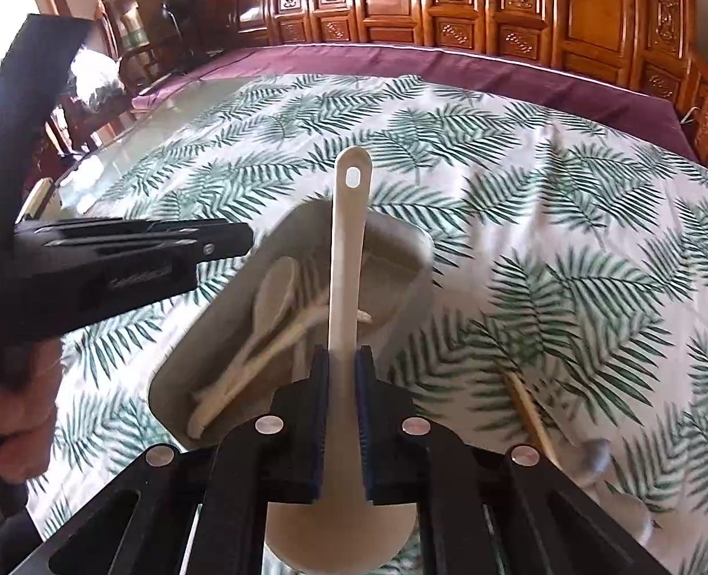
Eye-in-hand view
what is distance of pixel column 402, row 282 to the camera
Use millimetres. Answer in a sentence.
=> As far as I can tell, pixel column 402, row 282 is 281 millimetres from the camera.
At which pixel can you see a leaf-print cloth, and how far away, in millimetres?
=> column 573, row 228, 291 millimetres
